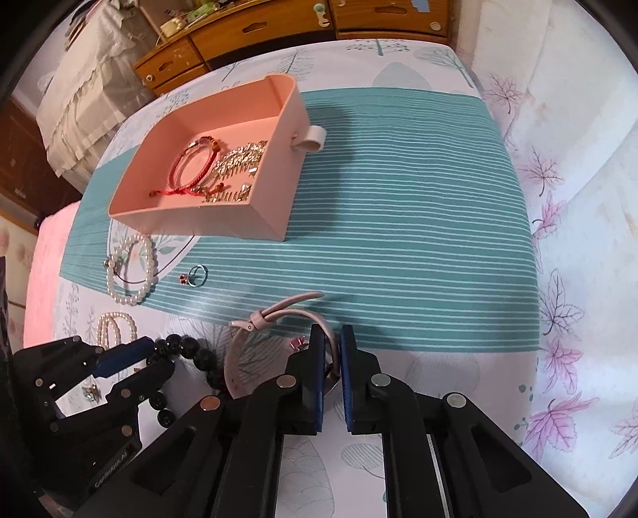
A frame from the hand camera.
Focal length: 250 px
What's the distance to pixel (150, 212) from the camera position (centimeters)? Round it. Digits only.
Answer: 13
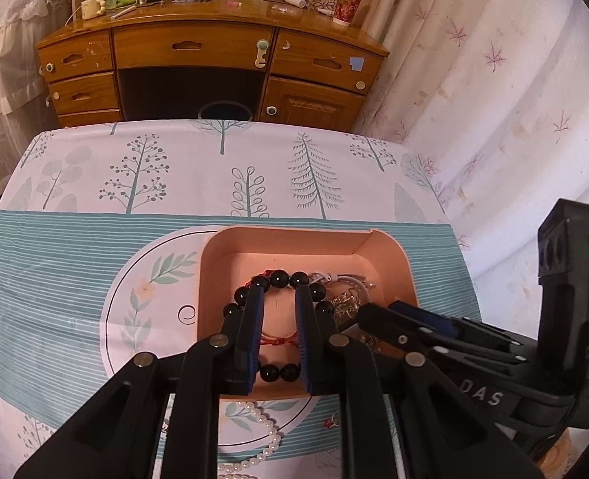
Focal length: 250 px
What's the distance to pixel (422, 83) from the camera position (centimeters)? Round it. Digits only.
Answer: 51
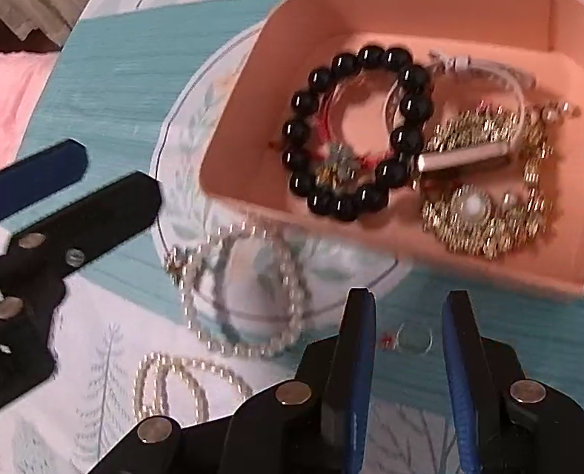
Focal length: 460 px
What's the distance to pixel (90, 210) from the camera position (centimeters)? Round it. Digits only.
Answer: 13
